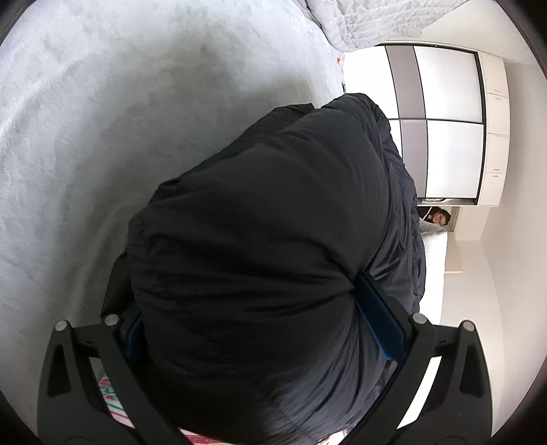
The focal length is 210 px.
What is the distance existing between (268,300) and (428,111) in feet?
7.536

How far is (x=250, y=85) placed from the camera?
0.189m

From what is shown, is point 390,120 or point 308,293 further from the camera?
point 390,120

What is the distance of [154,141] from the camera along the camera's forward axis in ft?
0.348

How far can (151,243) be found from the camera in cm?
7.1

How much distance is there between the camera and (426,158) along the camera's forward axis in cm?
164.9

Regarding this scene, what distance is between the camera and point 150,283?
0.227 ft

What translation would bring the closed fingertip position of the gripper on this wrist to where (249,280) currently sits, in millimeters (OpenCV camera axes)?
(-5, -14, -60)

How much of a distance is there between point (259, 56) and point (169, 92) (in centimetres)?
15.5

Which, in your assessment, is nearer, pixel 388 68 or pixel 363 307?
pixel 363 307

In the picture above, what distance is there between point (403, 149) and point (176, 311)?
2.317m

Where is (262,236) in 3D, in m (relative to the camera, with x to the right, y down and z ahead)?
(-0.001, 0.006, 0.074)

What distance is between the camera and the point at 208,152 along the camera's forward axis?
14.9 cm

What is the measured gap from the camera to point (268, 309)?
0.069 metres

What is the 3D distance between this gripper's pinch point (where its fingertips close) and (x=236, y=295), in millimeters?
63

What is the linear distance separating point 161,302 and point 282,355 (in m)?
0.048

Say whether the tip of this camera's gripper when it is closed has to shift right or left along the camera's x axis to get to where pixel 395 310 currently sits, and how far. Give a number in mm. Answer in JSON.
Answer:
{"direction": "right", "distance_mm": 57}

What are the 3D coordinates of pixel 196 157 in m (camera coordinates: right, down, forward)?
(-0.049, -0.044, 0.139)

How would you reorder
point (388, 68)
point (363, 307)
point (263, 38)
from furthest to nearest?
point (388, 68)
point (263, 38)
point (363, 307)

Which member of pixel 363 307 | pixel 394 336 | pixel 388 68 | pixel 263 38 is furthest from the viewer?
pixel 388 68

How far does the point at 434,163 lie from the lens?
5.307ft

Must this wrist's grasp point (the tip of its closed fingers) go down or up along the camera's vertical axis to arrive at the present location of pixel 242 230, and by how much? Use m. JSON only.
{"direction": "up", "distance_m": 0.031}

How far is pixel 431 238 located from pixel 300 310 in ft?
2.226

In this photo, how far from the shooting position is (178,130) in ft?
0.398

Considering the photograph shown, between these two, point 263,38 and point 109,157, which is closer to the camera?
point 109,157

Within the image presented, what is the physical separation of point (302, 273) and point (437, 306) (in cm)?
84.5

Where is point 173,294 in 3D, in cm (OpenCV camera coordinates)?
(-3.4, 2.7, 6.8)
